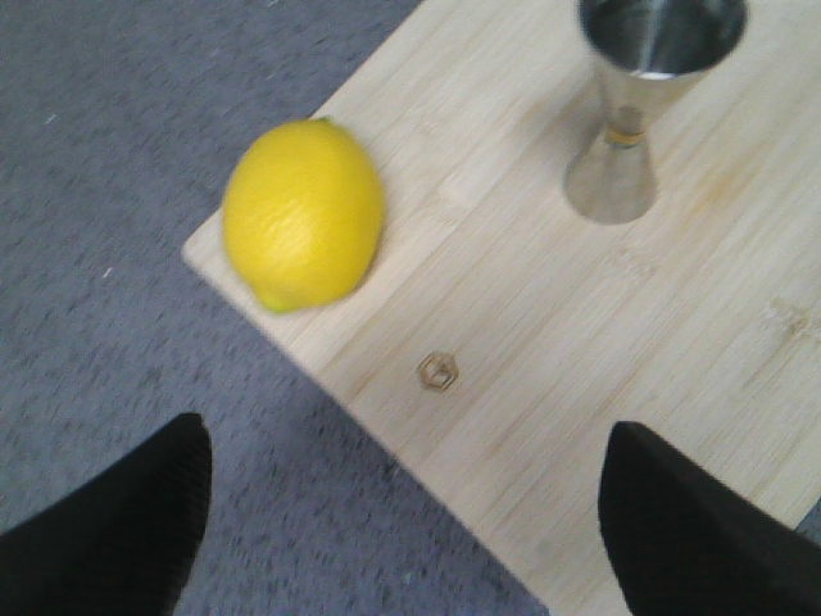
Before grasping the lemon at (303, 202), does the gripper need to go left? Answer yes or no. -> Yes
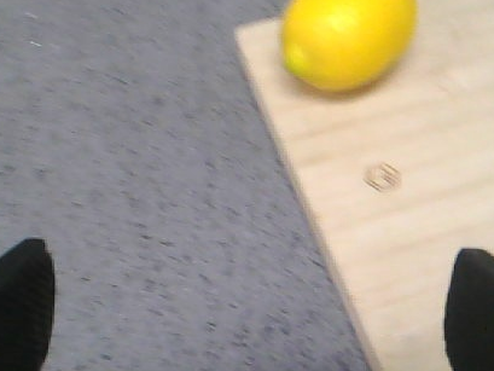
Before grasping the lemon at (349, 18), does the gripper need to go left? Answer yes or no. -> No
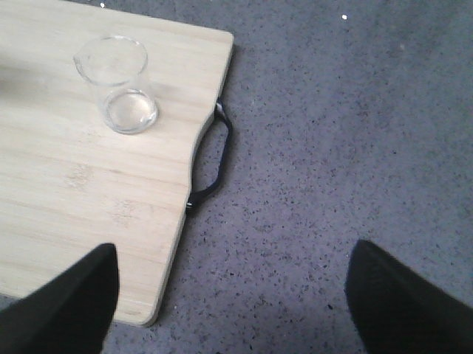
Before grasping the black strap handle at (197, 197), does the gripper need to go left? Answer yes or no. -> Yes
